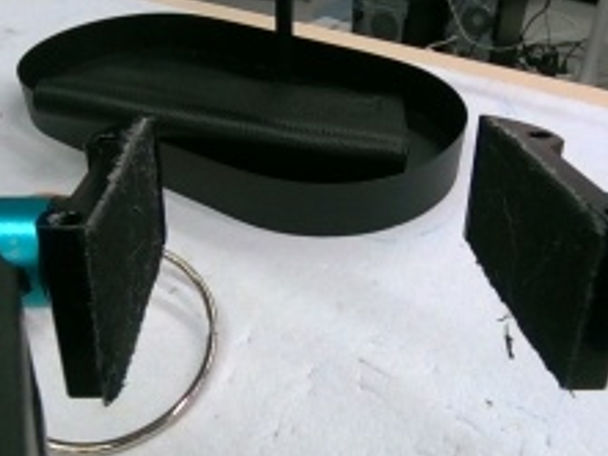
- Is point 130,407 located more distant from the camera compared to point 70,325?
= yes
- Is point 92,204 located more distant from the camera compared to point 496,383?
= no
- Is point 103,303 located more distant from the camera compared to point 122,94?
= no
